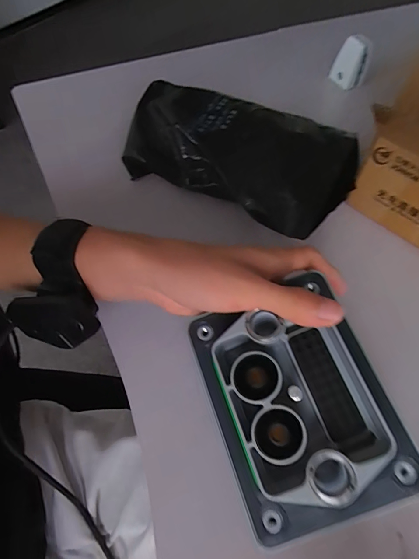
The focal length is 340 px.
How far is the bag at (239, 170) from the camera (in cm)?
37.4
